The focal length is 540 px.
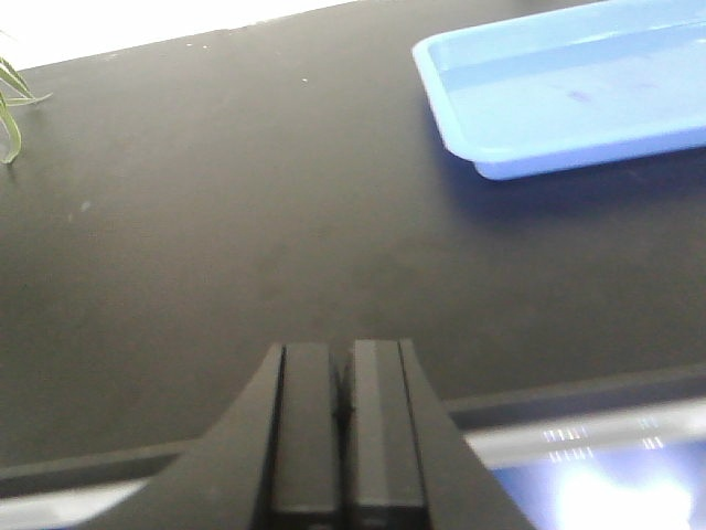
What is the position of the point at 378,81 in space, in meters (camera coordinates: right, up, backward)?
(0.039, 0.166, -0.562)

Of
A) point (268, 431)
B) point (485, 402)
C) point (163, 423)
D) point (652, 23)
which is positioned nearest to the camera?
point (268, 431)

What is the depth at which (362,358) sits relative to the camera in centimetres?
10.5

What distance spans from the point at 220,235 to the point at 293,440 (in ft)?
1.059

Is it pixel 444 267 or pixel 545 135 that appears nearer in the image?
pixel 444 267

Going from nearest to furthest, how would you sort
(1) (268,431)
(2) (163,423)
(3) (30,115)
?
(1) (268,431) < (2) (163,423) < (3) (30,115)

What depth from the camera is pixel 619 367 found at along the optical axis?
0.251 meters

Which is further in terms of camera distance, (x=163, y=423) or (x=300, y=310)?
(x=300, y=310)

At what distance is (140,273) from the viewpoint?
1.248 feet

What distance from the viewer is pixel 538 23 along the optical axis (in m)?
0.524

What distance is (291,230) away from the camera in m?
0.384

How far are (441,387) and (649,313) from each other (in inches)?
4.33

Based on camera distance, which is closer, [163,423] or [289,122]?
[163,423]

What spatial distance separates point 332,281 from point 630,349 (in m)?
0.163

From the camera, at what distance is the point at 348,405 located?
94 mm

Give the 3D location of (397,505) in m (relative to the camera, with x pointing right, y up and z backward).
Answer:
(0.007, -0.034, -0.071)

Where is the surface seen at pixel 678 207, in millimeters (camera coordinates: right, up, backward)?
(201, 21, -324)

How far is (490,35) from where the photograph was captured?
0.531 m

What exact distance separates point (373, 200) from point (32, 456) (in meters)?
0.256

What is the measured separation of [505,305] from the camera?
0.292 m

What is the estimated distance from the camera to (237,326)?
1.049 feet

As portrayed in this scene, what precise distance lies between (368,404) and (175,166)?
0.449m
